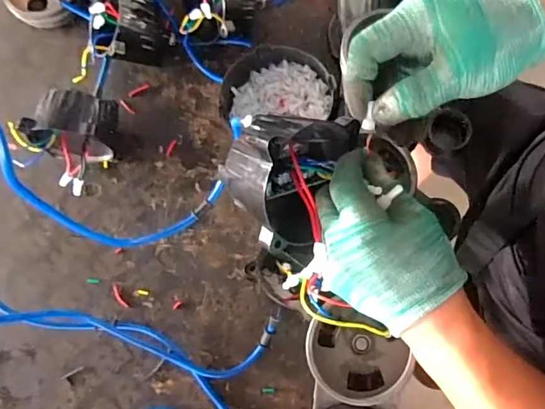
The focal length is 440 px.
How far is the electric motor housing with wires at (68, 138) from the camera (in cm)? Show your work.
Edge pixels: (38, 101), (113, 160)
Actual size ≈ 12.1 cm
Apparent size = √((113 - 38)² + (160 - 101)²) = 95 px
Depth = focal length · actual size / apparent size = 440 · 12.1 / 95 = 56.0 cm
